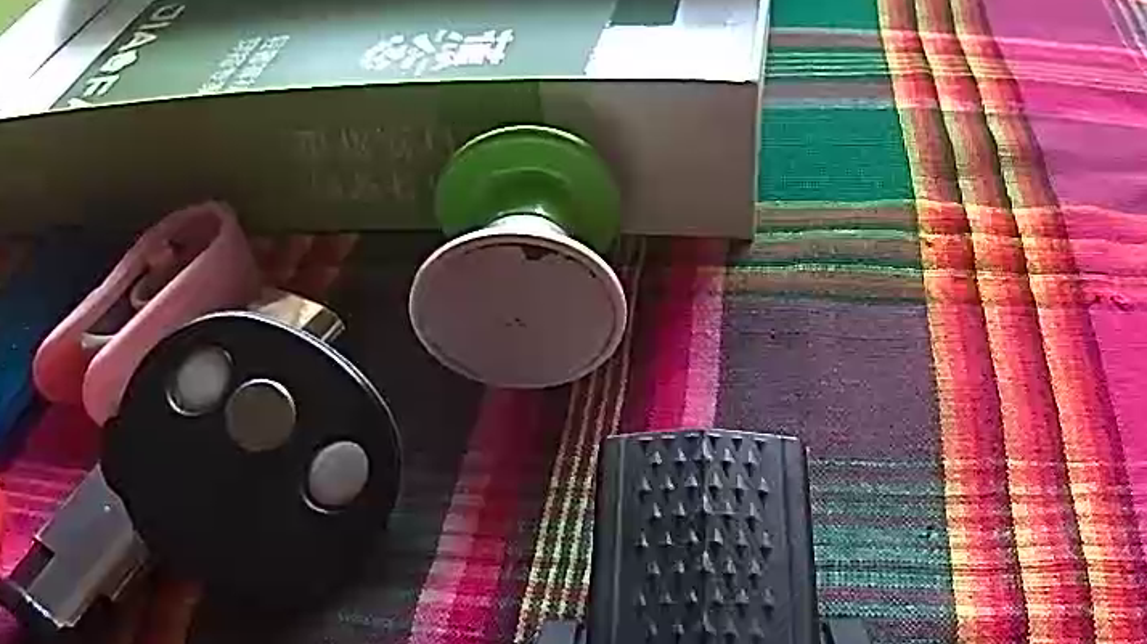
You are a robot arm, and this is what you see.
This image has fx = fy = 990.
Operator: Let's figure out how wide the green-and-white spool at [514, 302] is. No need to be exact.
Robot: ~26 millimeters
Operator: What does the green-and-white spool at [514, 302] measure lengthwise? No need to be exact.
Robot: ~44 millimeters
